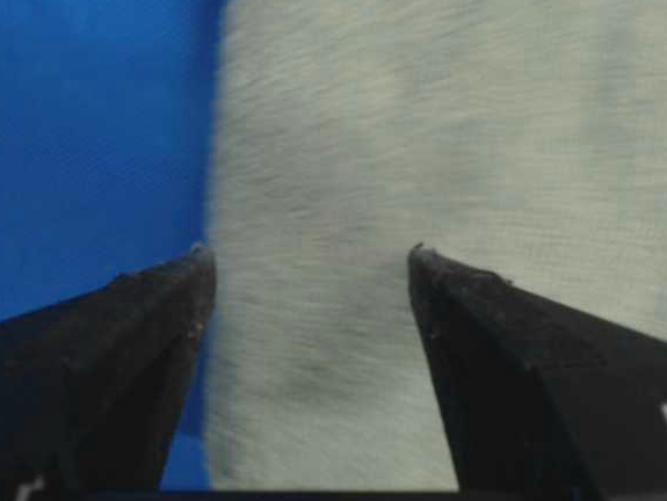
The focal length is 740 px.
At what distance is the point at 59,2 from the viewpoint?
17.3 cm

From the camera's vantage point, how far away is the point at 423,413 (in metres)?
0.172

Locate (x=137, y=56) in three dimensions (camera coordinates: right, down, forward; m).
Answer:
(-0.048, -0.047, 0.177)

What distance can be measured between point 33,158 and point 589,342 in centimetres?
14.1

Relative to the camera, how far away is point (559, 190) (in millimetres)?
163

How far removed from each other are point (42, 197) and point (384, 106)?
91 mm

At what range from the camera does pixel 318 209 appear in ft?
0.526

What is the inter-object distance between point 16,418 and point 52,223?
108 millimetres

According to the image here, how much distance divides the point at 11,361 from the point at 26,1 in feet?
0.373

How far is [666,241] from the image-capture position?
163 millimetres

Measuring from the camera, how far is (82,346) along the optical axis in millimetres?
100

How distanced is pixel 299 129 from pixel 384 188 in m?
0.023

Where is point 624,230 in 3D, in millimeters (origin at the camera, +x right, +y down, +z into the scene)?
(64, -4, 163)

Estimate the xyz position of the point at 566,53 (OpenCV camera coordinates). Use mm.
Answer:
(49, -42, 158)

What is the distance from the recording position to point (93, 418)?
9.8cm

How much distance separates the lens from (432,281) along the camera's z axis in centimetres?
14.5

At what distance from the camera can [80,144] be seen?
181mm

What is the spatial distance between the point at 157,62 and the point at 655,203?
0.391 ft
